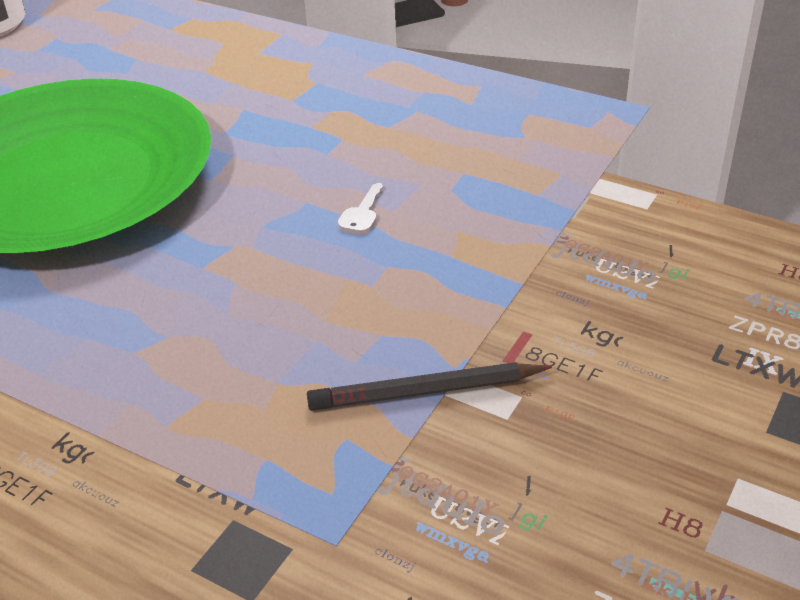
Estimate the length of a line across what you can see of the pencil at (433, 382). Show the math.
True size ~ 12.1 cm
Endpoints: (308, 400), (551, 366)
Size in the image = sqrt((551 - 308)**2 + (400 - 366)**2) = 245 px
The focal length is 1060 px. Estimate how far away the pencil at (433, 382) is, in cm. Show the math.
Distance from the camera = focal length * true size / size in the image = 1060 * 12.1 / 245 = 52.4 cm
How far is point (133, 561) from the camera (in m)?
0.451
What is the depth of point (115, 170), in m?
0.668
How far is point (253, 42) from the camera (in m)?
0.799
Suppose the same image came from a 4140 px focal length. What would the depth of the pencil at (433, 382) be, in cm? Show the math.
Distance from the camera = focal length * true size / size in the image = 4140 * 12.1 / 245 = 204.5 cm
